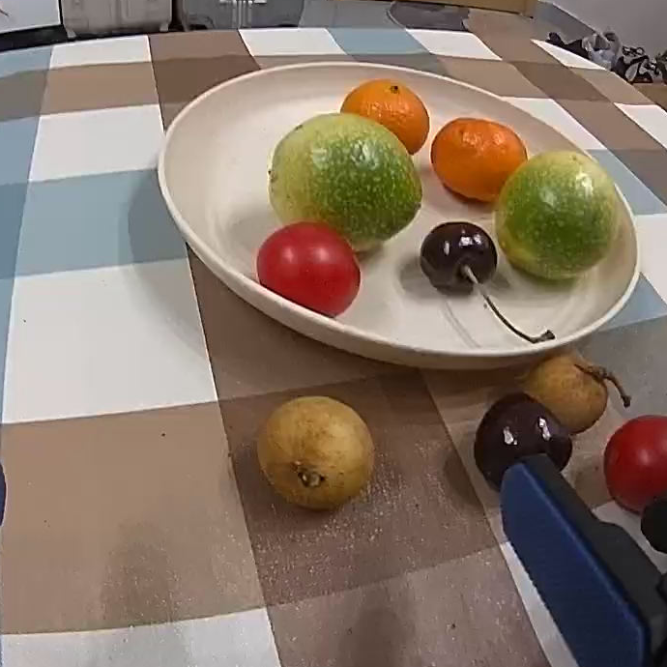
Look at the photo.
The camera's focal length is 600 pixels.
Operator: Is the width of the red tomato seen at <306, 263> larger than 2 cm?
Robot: yes
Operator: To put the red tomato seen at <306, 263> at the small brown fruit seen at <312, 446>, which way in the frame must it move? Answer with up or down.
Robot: down
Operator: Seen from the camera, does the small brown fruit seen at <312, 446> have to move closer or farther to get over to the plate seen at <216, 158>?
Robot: farther
